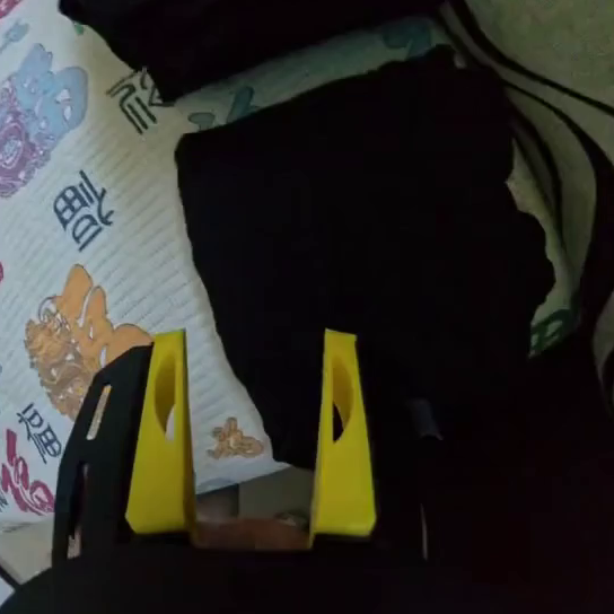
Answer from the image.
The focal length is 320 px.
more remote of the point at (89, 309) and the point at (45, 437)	the point at (45, 437)
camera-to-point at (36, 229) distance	0.259 m
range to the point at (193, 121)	0.249 m
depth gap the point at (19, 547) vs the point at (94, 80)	0.974 m
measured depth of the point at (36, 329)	0.280 m
